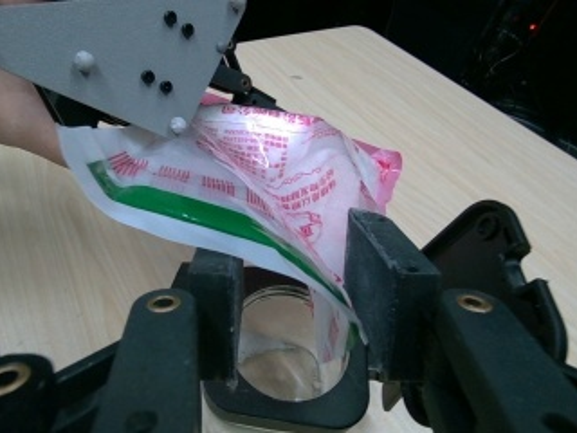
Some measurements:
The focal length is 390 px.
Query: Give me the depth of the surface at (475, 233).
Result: 0.161 metres
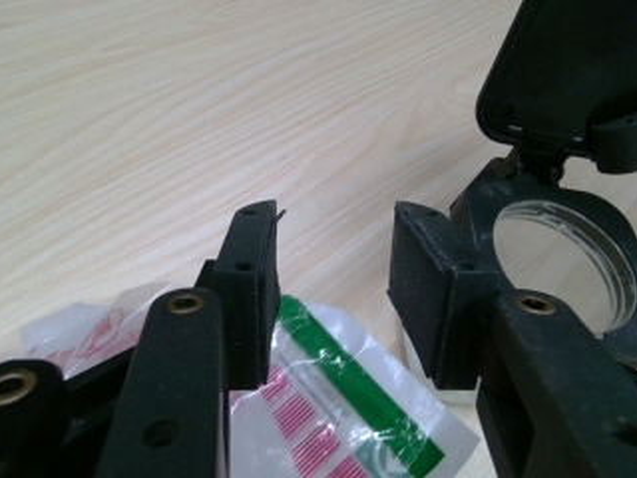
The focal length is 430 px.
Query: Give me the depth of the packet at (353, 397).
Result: 0.148 metres
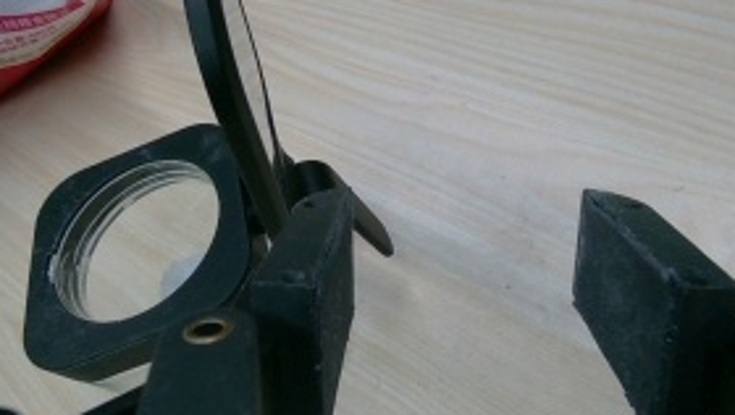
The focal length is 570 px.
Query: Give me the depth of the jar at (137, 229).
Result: 0.298 metres
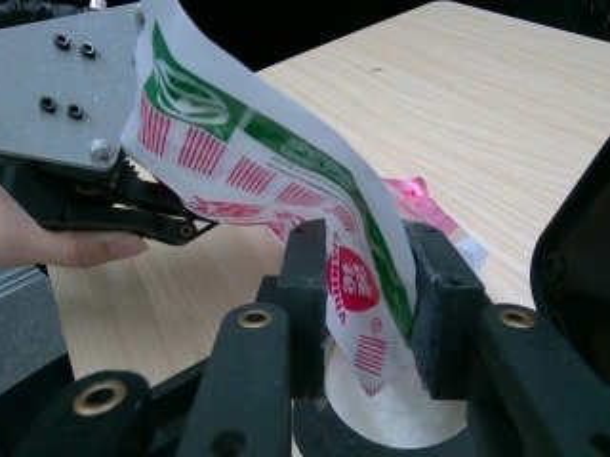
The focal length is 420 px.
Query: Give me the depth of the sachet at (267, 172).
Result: 0.113 metres
